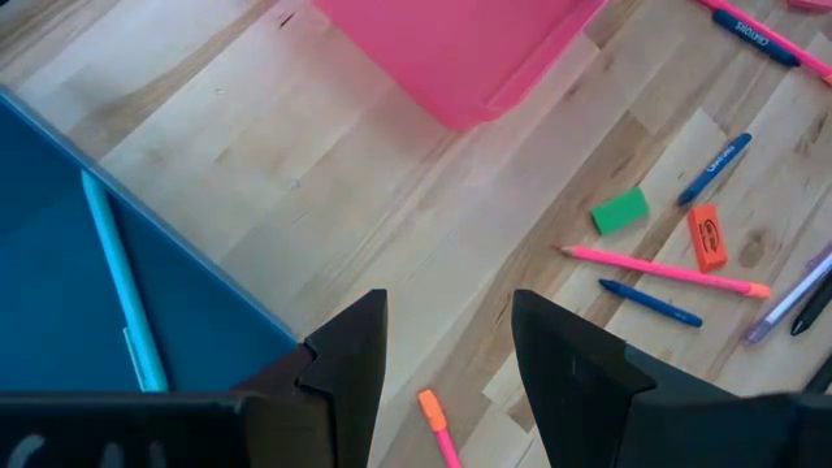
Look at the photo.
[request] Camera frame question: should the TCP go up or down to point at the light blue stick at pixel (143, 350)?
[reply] down
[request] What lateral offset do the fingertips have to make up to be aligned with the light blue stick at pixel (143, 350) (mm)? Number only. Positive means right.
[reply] -160
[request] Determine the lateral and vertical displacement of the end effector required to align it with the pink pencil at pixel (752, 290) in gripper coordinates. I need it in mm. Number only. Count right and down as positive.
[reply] [244, 91]
